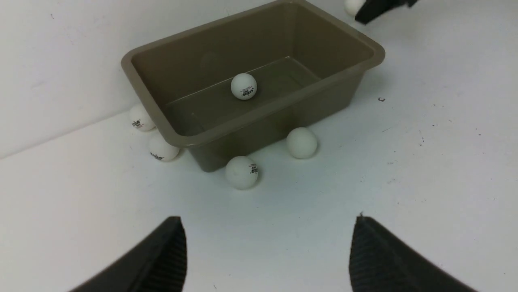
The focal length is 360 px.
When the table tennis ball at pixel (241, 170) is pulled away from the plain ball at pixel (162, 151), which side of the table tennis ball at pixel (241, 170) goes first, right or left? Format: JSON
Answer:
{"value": "right"}
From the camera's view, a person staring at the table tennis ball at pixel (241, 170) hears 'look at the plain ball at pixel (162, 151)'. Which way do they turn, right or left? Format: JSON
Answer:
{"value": "left"}
